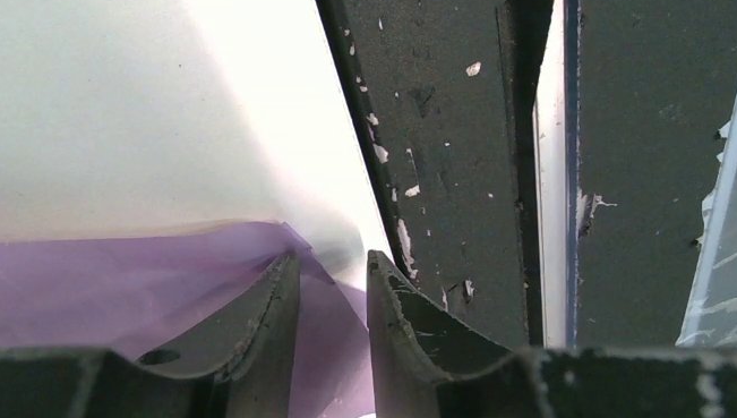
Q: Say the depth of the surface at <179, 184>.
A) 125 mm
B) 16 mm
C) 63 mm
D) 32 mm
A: A) 125 mm
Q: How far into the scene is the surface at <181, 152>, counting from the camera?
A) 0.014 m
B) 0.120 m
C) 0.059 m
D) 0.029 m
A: B) 0.120 m
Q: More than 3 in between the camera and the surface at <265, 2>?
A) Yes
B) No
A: A) Yes
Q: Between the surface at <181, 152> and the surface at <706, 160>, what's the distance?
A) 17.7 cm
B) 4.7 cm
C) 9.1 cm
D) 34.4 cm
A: A) 17.7 cm
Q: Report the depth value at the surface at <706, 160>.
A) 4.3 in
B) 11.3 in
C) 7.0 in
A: C) 7.0 in
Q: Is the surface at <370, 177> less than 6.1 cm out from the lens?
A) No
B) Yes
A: A) No
